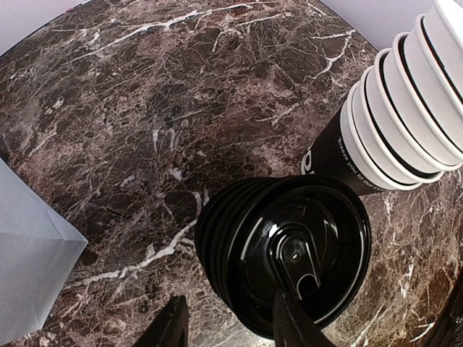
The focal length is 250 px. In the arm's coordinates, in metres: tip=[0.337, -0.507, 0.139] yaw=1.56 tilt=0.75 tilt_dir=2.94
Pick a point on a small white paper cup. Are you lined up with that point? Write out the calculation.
Small white paper cup: pixel (420, 124)
Spot straight below the gripper: (225, 299)
Offset right in the image ≈ 0.089 m
Offset up in the image ≈ 0.074 m
Image right, in the arm's axes = (cos(yaw), sin(yaw)) = (cos(1.56), sin(1.56)) = (0.011, 1.000)
Image up, in the arm's axes = (-sin(yaw), cos(yaw)) = (-1.000, 0.011)
Move = offset right * image right + offset up * image up = 0.089 * (0.011, 1.000) + 0.074 * (-1.000, 0.011) = (-0.073, 0.090) m
New position = tip + move = (0.337, -0.507) + (-0.073, 0.090) = (0.264, -0.417) m
Length of the move = sqrt((-0.073)^2 + 0.090^2) = 0.116 m
Lined up (within 0.02 m)? 0.116 >= 0.02, so no
